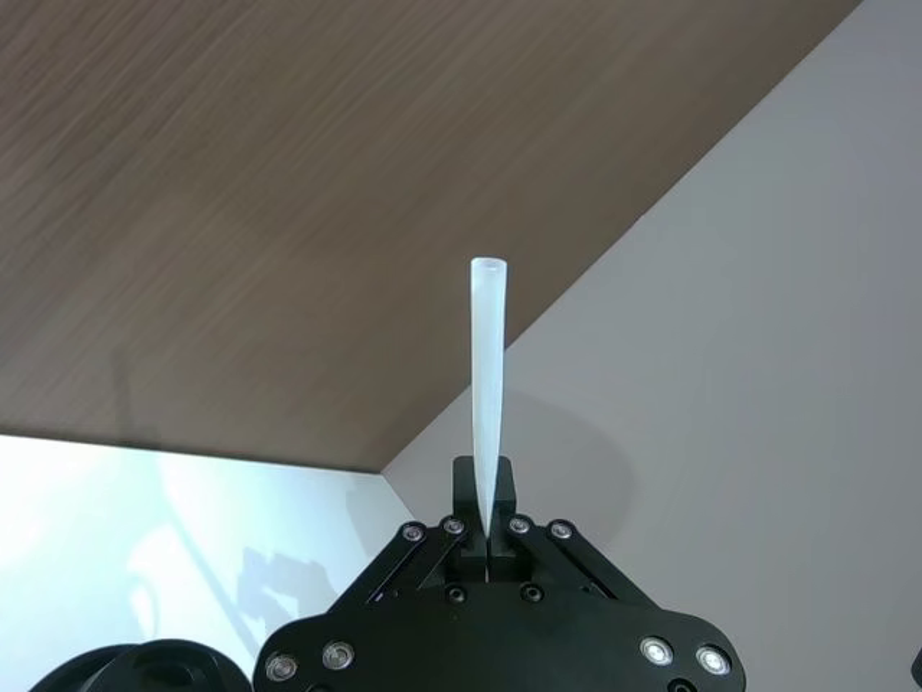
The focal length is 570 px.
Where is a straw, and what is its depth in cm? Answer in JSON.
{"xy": [489, 348], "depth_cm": 14.5}
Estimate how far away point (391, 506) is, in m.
0.760
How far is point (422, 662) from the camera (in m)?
0.112
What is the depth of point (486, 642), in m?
0.116
